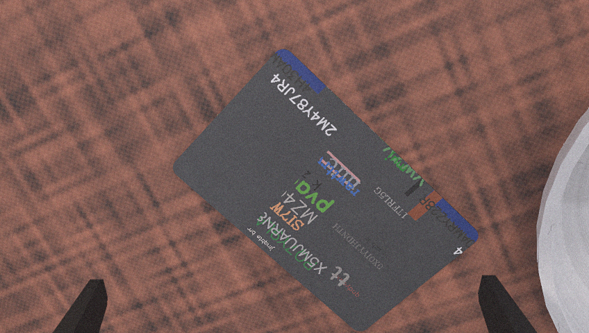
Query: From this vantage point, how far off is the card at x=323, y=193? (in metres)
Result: About 0.177 metres from the camera.
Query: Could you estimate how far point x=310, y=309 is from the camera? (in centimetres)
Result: The camera is 19.3 centimetres from point x=310, y=309.
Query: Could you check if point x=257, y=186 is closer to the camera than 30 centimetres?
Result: yes
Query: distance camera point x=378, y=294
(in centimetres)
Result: About 18.8 centimetres from the camera.
